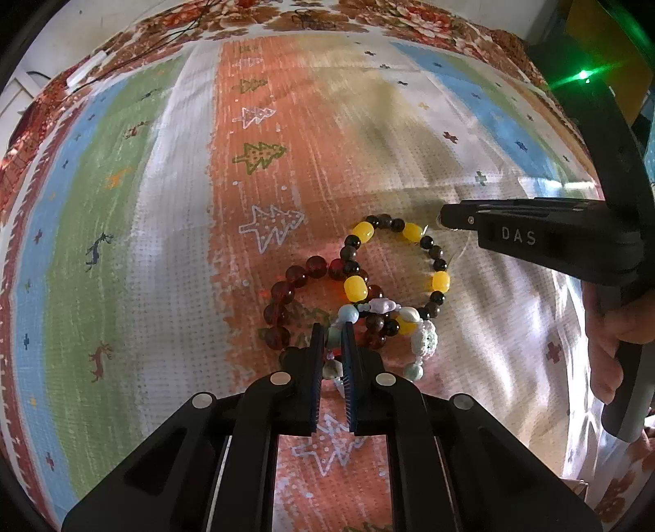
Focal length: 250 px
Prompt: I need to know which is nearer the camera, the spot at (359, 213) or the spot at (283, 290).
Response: the spot at (283, 290)

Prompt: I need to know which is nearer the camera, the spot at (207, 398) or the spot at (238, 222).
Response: the spot at (207, 398)

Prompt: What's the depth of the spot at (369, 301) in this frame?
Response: 13 centimeters

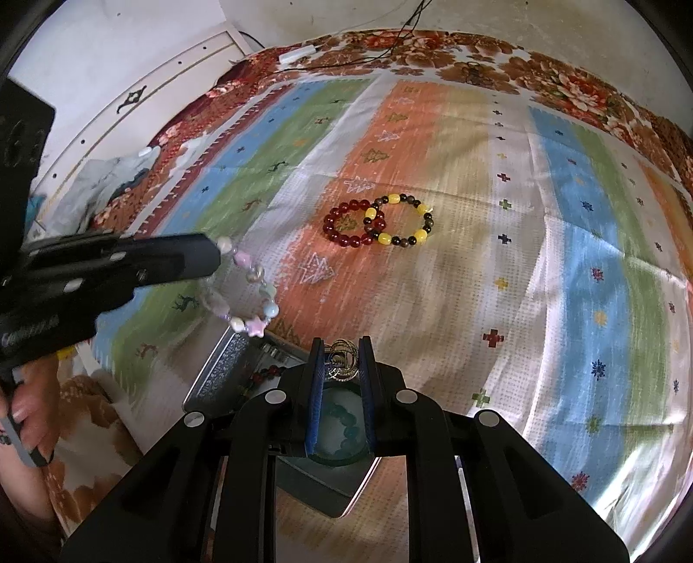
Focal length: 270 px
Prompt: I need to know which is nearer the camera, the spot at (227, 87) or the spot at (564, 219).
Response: the spot at (564, 219)

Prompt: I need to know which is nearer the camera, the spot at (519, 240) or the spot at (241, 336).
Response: the spot at (241, 336)

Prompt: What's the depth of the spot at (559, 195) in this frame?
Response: 27 centimeters

